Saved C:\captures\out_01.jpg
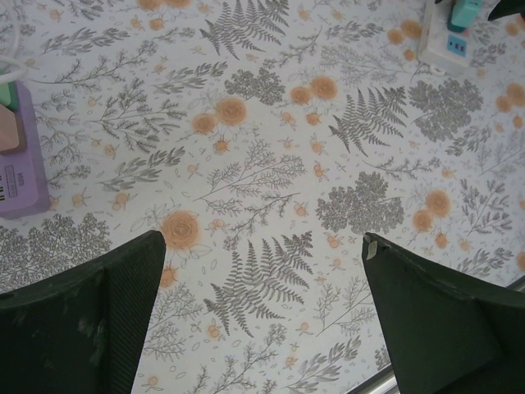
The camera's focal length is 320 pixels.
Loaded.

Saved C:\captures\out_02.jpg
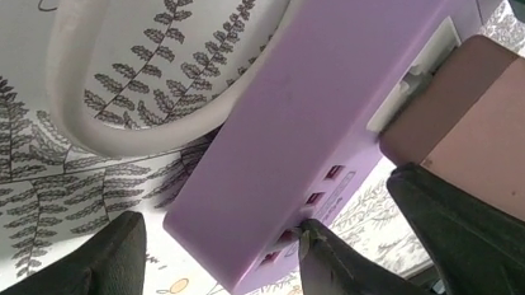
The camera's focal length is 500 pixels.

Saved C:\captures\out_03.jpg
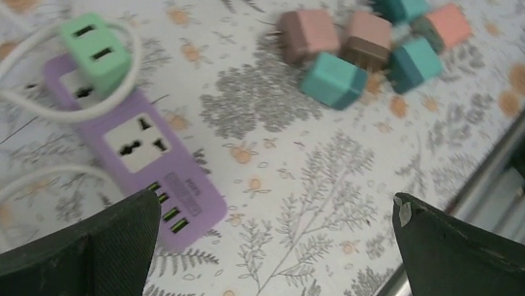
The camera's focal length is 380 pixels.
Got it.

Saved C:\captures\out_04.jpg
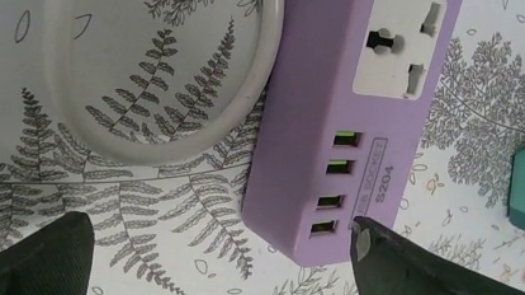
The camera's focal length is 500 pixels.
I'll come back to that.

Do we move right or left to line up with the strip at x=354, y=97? right
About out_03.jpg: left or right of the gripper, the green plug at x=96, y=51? left
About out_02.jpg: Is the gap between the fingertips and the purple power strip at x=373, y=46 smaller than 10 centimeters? yes
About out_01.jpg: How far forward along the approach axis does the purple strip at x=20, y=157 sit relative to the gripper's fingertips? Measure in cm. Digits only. 16.5
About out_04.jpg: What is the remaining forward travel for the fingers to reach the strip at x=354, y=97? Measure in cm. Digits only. 3.0
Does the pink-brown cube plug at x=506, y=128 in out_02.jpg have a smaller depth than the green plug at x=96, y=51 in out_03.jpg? yes
